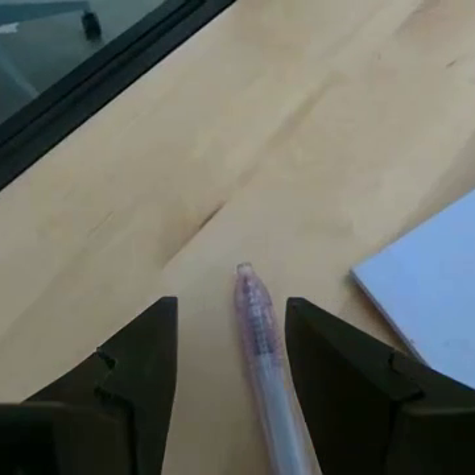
[request] What horizontal-and-vertical displacement aligns the gripper with the purple pen at (x=253, y=304)? Tell me briefly.
[reply] Move the gripper 0.5 centimeters to the right and 0.0 centimeters up.
[request] Depth reading at the purple pen at (x=253, y=304)? Tell me briefly.
[reply] 11.3 centimeters from the camera.
